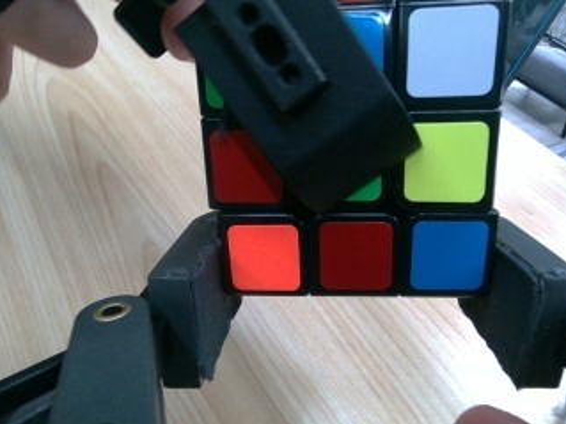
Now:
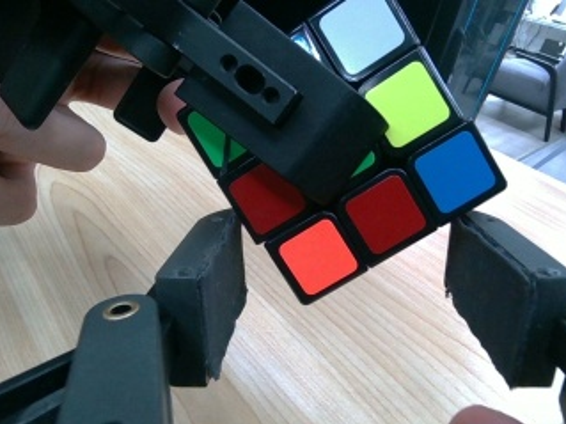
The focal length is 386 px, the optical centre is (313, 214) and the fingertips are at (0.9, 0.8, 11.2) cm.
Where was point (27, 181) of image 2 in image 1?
[1, 60]
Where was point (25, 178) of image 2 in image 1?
out of view
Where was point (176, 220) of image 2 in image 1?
[180, 140]
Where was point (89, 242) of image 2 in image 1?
[84, 147]
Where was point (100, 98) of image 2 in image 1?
out of view
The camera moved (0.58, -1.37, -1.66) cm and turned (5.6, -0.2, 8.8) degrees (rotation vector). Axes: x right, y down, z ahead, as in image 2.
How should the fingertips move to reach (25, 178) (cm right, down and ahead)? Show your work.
In image 1: out of view, so can't triangulate
Depth ~ 12.8 cm
Right of the camera = (x - centre x) * depth / focal length = (25 - 313) * 12.8 / 386 = -9.6 cm
Down from the camera = (y - centre y) * depth / focal length = (178 - 214) * 12.8 / 386 = -1.2 cm
Offset = (right, down, depth) - fingertips = (-9.6, -1.2, 12.8) - (0.9, 0.8, 11.2) = (-10.5, -2.0, 1.6) cm
Between the fingers? no
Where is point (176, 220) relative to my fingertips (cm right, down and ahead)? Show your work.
In image 1: (180, 140)
Lens distortion: small
Corrected for the turn = (180, 140) rotated by (-5.6, 0.2, -8.8) degrees = (176, 199)
Disparity in y = 199 - 220 = -21 px
Pixels from centre = 199 - 214 = -15 px
Depth = (focal length * move down - pixels from centre * move ahead) / disparity = (386 * (-1.37) - (-15) * (-1.66)) / (-21) = (-528.82 - 24.9) / (-21) = -553.72 / (-21) = 26.4 cm
Right of the camera = (x - centre x) * depth / focal length = (176 - 313) * 26.4 / 386 = -9.4 cm
Down from the camera = (y - centre y) * depth / focal length = (220 - 214) * 26.4 / 386 = 0.4 cm
Offset = (right, down, depth) - fingertips = (-9.4, 0.4, 26.4) - (0.9, 0.8, 11.2) = (-10.3, -0.4, 15.2) cm
Between the fingers? no
